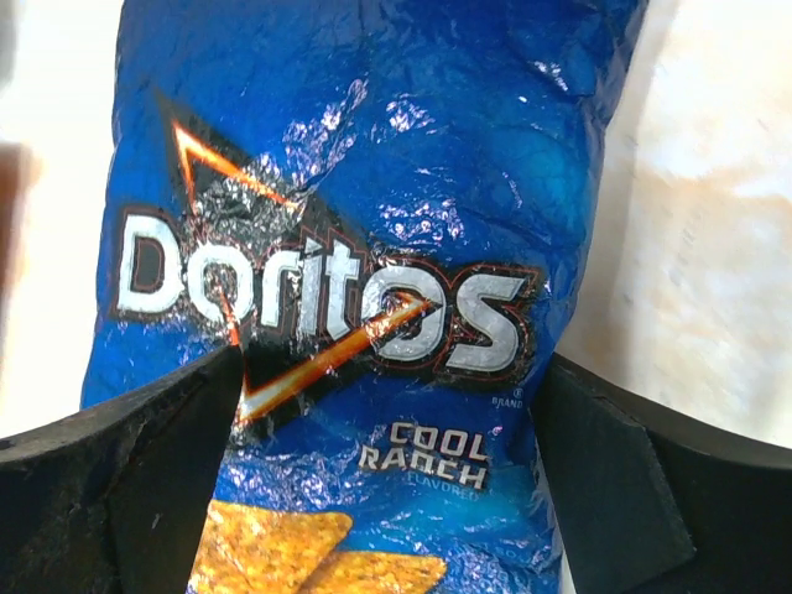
Q1. In this image, how far are the gripper's fingertips from the bag at <353, 185>?
A1. 5.6 cm.

